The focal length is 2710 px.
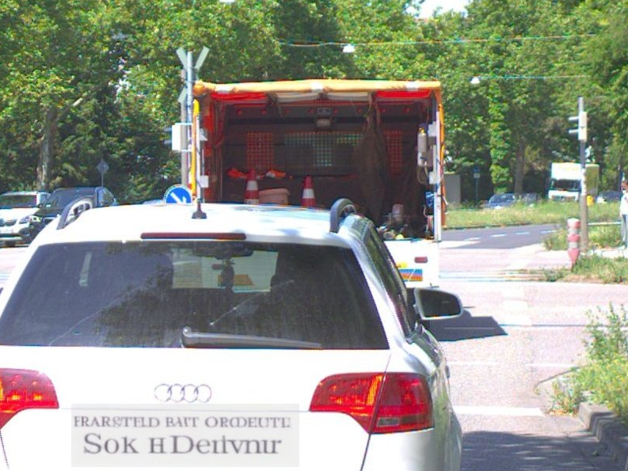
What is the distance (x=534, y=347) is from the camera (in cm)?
2393

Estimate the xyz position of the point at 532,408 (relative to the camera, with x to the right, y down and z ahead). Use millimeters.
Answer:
(1469, 1155, 18315)

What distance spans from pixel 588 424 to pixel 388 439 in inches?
363

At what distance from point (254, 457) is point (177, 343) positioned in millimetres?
405

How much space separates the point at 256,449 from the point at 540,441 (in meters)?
8.06

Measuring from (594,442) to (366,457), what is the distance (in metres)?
8.08

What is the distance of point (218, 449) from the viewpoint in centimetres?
802

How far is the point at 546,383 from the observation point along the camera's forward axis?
2042cm

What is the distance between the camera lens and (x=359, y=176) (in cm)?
2701

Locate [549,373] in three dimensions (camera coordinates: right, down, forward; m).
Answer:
(1.83, 1.06, 21.16)

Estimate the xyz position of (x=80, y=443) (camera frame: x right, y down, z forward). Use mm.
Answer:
(-694, 616, 8052)

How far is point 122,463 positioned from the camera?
8105 mm

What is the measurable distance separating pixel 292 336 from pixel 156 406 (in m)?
0.47

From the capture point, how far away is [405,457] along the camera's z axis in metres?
8.07

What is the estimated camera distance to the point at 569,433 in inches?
651

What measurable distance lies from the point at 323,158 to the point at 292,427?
19034 mm

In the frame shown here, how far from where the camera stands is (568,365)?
72.1 ft

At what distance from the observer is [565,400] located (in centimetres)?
1910
